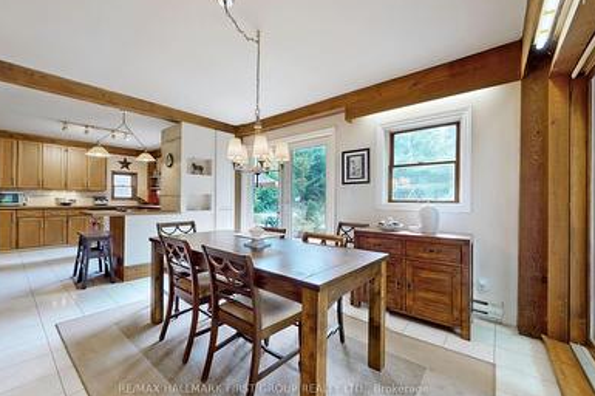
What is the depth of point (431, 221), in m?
2.686
